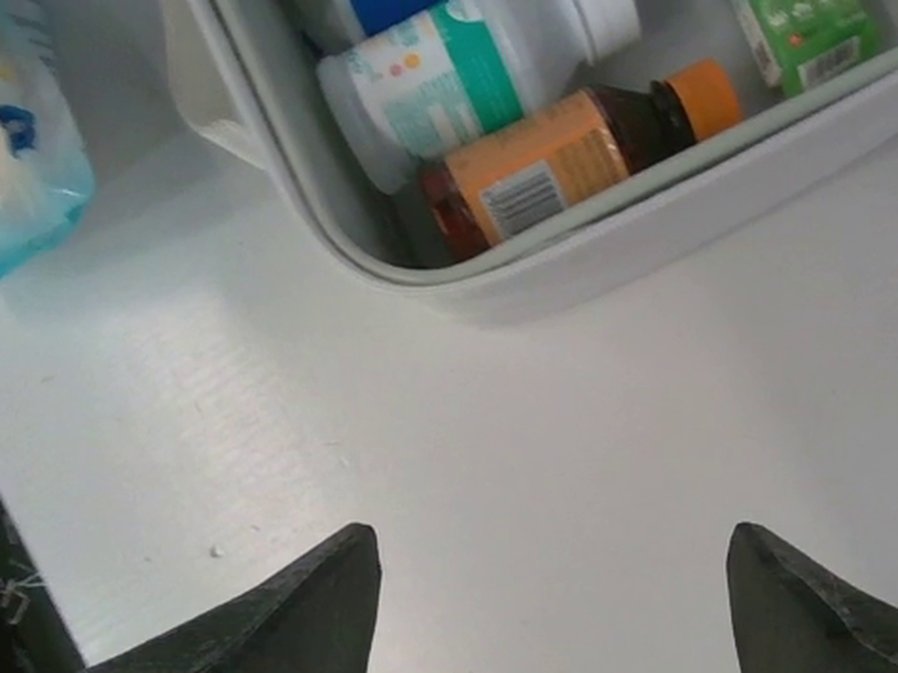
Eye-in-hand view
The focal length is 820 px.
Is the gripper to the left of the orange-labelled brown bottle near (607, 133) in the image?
yes
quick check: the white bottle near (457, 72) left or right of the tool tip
I'm going with left.
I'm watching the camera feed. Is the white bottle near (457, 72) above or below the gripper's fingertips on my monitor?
In the photo, the white bottle near (457, 72) is above the gripper's fingertips.
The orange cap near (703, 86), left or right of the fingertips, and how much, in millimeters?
46 millimeters right or so.
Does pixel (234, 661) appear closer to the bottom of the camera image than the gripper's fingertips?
Yes.
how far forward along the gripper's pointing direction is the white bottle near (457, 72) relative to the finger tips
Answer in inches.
6.4 inches forward.
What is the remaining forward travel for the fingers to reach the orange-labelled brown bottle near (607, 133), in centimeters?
Around 14.4 centimeters forward.
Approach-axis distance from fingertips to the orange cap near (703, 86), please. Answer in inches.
Roughly 6.4 inches.
